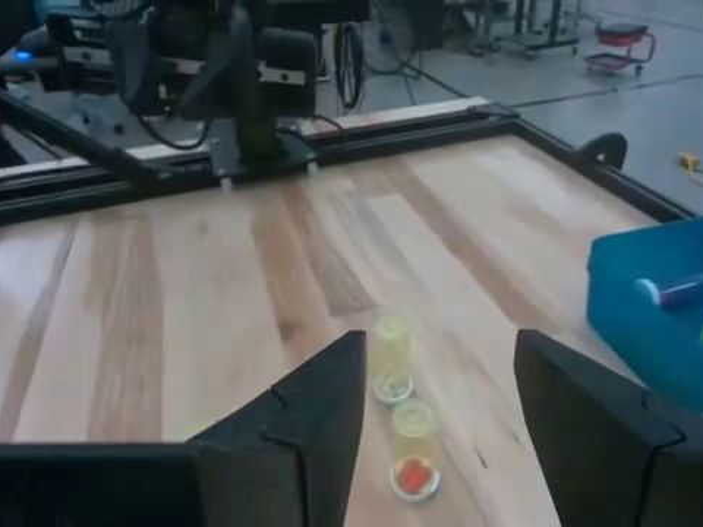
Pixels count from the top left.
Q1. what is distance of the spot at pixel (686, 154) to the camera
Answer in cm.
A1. I'd say 242.1 cm.

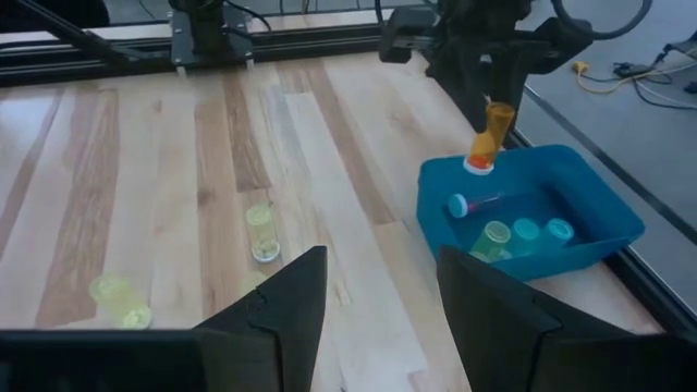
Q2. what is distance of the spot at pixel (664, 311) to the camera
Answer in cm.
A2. I'd say 32.7 cm.

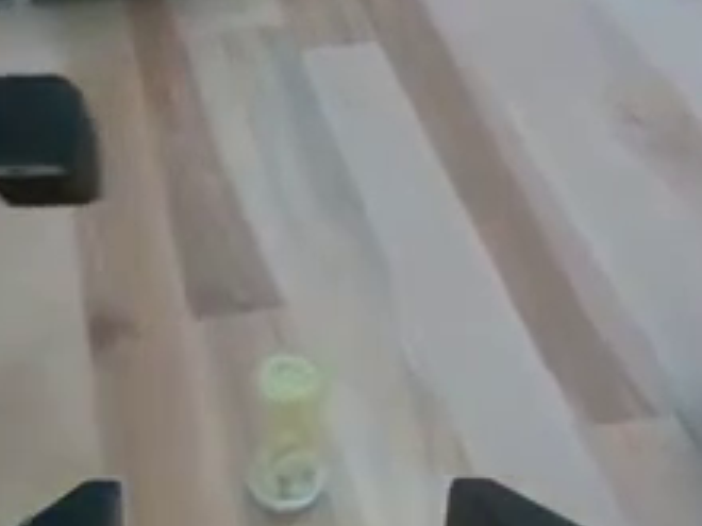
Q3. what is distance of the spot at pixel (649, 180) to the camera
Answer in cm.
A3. I'd say 50.3 cm.

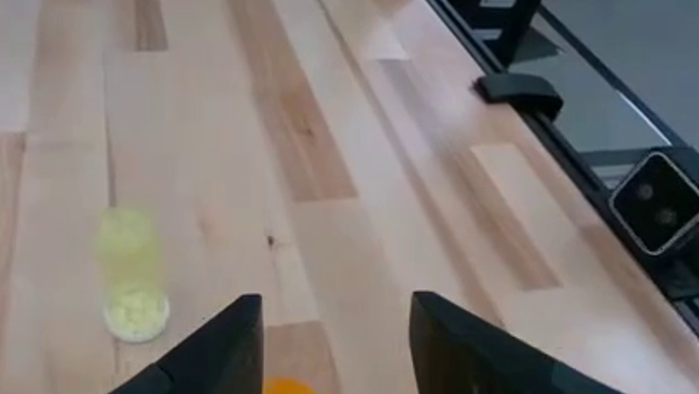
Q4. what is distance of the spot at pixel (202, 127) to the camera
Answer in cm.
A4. I'd say 33.1 cm.

